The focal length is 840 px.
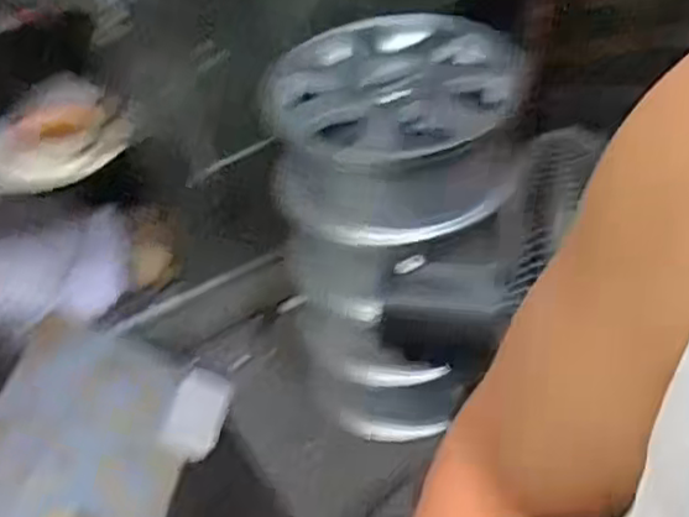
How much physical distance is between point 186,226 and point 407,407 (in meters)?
0.646

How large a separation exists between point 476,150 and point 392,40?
333 millimetres

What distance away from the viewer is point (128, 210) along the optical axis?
1821 mm

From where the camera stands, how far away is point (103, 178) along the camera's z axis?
1.726m

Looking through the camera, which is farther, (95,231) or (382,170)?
(95,231)

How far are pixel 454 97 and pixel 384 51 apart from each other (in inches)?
8.74

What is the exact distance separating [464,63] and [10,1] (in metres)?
0.816

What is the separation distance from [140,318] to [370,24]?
794mm

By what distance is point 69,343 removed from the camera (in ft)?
6.012

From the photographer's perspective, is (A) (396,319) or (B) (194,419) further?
(B) (194,419)

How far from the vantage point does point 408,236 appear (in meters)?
1.325

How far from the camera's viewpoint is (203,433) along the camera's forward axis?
75.68 inches

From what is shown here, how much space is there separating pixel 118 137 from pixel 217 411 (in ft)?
2.157

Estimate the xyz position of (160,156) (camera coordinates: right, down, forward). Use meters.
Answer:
(-0.374, -0.207, 1.715)

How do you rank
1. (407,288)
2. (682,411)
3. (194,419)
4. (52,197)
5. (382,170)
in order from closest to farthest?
(682,411)
(407,288)
(382,170)
(52,197)
(194,419)

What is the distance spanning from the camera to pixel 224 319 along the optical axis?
1.907 meters

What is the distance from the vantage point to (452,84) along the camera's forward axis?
132.4 centimetres

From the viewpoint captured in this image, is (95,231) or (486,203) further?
(95,231)

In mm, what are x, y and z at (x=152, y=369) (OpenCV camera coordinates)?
(-425, 246, 1871)

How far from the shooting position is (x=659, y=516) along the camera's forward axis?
23.4cm

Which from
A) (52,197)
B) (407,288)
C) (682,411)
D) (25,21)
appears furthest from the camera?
(52,197)

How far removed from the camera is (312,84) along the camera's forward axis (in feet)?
4.423

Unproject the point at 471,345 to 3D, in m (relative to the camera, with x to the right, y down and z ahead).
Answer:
(0.151, 0.103, 0.999)
